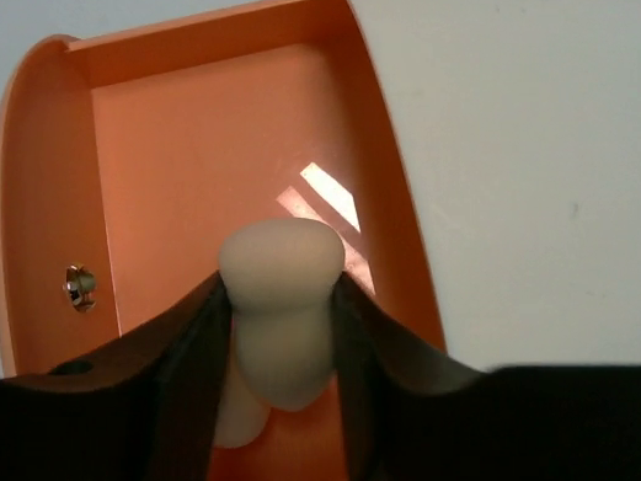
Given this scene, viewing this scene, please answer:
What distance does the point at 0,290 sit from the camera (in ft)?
0.376

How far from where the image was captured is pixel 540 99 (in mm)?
124

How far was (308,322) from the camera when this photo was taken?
0.138 metres

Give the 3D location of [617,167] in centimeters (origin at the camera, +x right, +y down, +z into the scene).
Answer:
(7.4, -1.8, 12.1)

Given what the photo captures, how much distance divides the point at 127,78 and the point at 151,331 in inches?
5.78

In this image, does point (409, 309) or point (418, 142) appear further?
point (409, 309)

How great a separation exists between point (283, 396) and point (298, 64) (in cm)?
13.4

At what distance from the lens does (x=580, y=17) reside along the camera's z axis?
0.437 ft

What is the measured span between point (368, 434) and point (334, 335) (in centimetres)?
6.8

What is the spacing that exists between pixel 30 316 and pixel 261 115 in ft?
0.383

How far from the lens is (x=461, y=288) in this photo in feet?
0.376

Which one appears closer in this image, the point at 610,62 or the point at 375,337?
the point at 375,337

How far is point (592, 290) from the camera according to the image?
0.118m

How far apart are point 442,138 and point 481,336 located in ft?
0.159

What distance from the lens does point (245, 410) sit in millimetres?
153

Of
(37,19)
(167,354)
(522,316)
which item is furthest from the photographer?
(37,19)

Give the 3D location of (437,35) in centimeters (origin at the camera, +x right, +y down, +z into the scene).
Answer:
(3.2, -5.6, 13.0)

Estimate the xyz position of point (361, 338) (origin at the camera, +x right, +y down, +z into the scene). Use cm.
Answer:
(0.8, 1.9, 9.4)

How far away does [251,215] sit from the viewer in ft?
0.626

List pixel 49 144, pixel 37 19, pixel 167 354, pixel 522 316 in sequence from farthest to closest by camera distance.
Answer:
pixel 37 19, pixel 49 144, pixel 522 316, pixel 167 354

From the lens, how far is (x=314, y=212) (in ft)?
0.626

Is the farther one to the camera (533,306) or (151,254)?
(151,254)

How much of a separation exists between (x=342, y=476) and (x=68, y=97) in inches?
6.82
